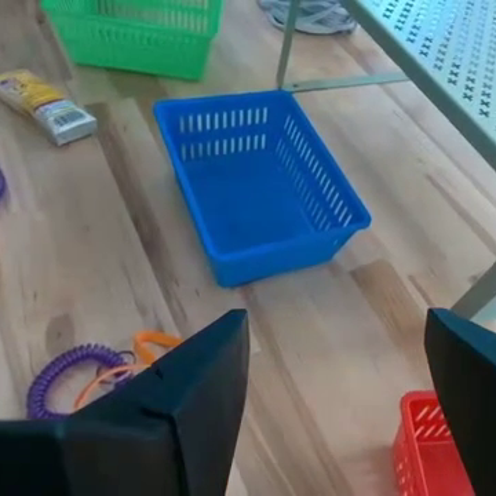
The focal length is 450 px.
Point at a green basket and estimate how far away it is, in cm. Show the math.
Pixel: (149, 36)
Edges: (61, 39), (211, 39)
Apparent size = 211 − 61 = 150 px
Physical size ≈ 14.2 cm
Distance from the camera = focal length × physical size ÷ apparent size = 450 × 14.2 ÷ 150 = 42.6 cm
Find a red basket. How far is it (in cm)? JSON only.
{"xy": [415, 469], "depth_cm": 21.8}
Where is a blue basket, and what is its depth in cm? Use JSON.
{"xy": [277, 208], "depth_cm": 36.7}
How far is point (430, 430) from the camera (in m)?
0.263
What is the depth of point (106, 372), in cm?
25.8
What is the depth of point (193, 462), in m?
0.065
